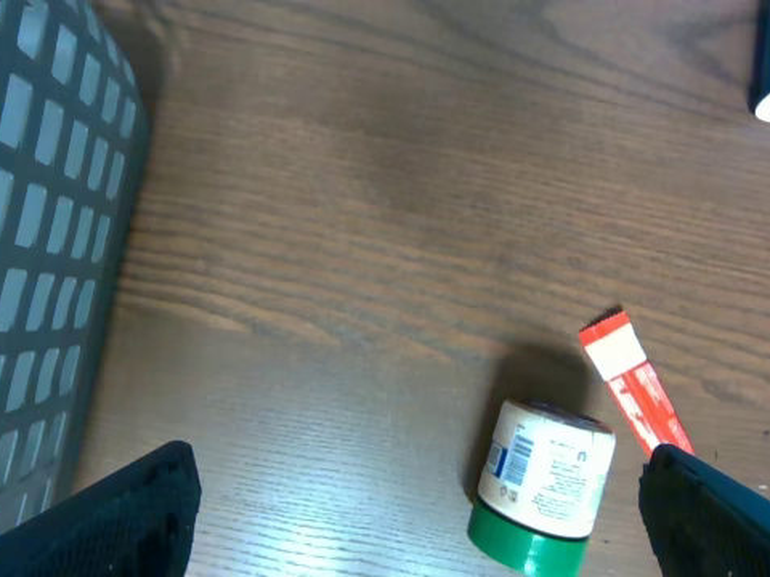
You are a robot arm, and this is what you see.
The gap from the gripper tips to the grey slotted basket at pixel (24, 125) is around 211 mm.
